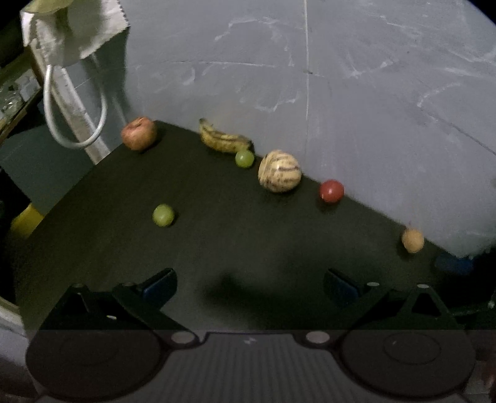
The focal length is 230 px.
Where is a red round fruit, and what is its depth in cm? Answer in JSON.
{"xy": [331, 191], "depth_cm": 25.8}
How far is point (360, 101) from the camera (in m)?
0.185
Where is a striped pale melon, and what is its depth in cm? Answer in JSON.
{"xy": [280, 171], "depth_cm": 25.7}
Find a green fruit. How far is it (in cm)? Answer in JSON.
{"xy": [245, 159], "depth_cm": 31.5}
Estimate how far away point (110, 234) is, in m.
0.286
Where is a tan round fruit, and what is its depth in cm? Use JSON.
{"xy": [412, 240], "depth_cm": 20.7}
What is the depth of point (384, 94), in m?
0.162
